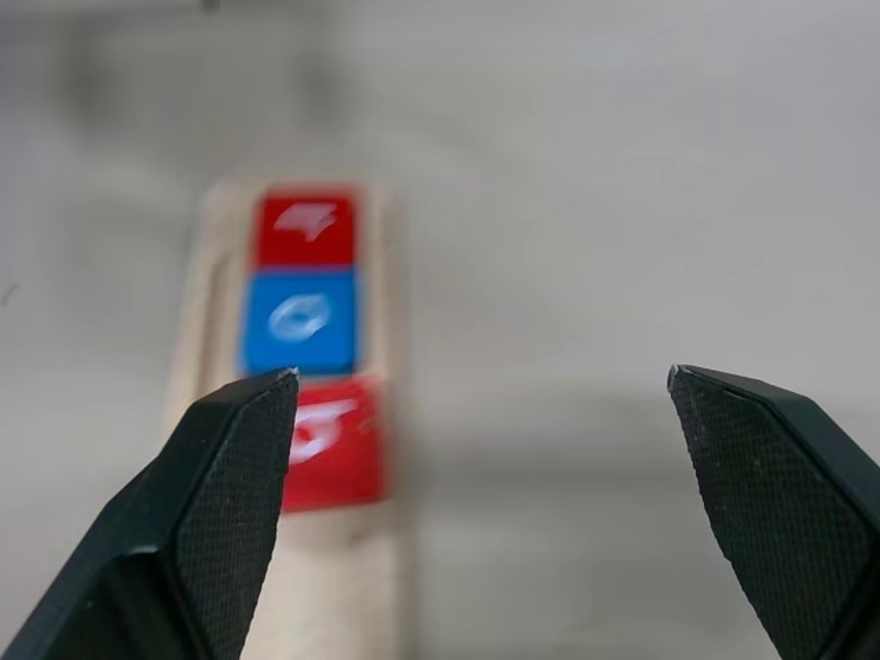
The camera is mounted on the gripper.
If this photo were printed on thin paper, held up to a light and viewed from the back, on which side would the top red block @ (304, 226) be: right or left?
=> right
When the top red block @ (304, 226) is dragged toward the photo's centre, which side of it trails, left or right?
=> left
